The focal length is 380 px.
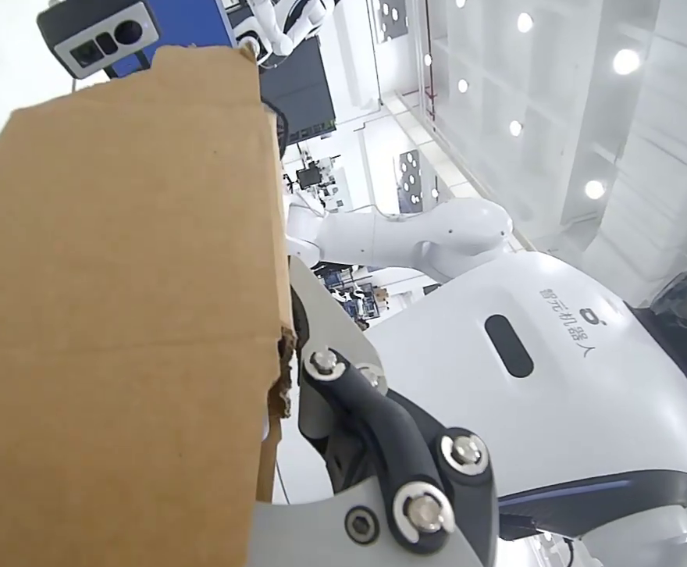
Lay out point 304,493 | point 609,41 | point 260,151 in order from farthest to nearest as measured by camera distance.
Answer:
point 609,41 → point 304,493 → point 260,151

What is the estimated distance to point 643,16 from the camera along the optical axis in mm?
3540

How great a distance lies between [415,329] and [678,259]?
4.926 meters

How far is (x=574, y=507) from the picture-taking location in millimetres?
358

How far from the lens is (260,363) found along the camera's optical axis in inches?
2.60

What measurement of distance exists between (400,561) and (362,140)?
6876mm

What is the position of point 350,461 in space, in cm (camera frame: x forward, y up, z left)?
(8.4, -3.9, -0.1)

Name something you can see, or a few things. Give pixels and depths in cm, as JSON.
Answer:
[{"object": "cardboard panel", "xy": [92, 326], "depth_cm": 6.3}]

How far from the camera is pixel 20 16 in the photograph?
15.11 inches

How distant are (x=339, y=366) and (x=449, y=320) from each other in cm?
37.1

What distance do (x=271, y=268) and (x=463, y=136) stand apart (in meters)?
7.220

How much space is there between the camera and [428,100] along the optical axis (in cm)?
673.9

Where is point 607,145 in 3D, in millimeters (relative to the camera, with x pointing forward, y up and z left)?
(4382, 1517, -2898)

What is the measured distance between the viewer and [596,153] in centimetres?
452.0

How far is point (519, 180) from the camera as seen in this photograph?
5.778 metres

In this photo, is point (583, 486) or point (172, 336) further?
point (583, 486)

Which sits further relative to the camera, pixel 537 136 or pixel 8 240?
pixel 537 136

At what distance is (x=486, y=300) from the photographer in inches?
17.05
